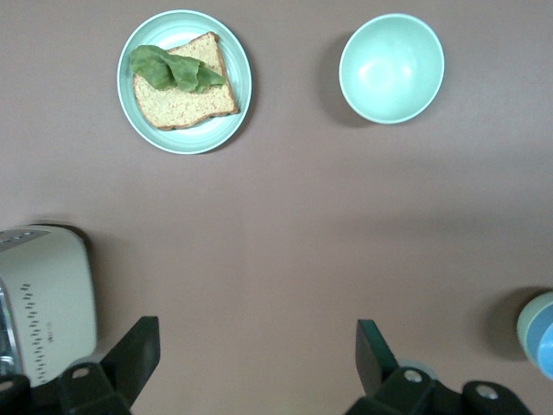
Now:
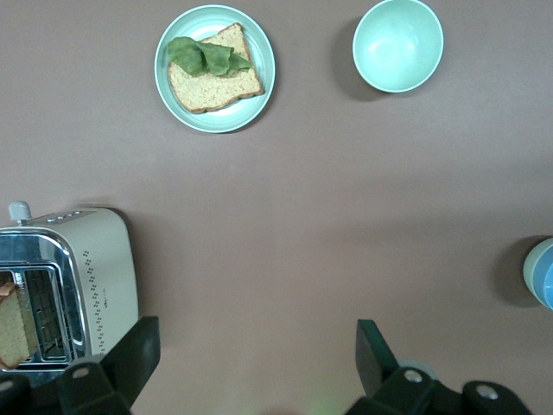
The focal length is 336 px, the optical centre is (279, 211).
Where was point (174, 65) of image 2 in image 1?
[138, 76]
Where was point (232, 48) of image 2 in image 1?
[201, 62]
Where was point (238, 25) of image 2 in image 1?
[211, 34]
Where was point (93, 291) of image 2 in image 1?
[33, 328]
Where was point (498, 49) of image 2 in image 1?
[507, 78]
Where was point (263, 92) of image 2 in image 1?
[238, 111]
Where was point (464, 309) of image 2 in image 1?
[448, 358]
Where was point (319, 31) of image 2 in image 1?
[305, 45]
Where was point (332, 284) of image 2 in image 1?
[306, 322]
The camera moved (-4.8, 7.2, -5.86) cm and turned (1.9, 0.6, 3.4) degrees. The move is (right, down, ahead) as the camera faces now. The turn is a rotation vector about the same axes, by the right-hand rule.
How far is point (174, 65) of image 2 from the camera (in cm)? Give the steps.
In image 1: (138, 76)
Lens distortion: small
Corrected for the turn = (138, 76) rotated by (-1.9, -0.6, -3.4) degrees = (128, 97)
Shift in x = 128 - 174 = -46 px
Pixels from centre = 128 - 279 = -151 px
Depth = (focal length × move right - pixels from centre × move ahead) / shift = (336 × (-4.8) - (-151) × (-5.86)) / (-46) = (-1612.8 - 884.86) / (-46) = -2497.66 / (-46) = 54.3 cm
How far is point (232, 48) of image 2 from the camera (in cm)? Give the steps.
In image 1: (201, 62)
Lens distortion: small
Corrected for the turn = (201, 62) rotated by (-1.9, -0.6, -3.4) degrees = (190, 80)
Shift in x = 190 - 232 = -42 px
Pixels from centre = 190 - 279 = -89 px
Depth = (focal length × move right - pixels from centre × move ahead) / shift = (336 × (-4.8) - (-89) × (-5.86)) / (-42) = (-1612.8 - 521.54) / (-42) = -2134.34 / (-42) = 50.8 cm
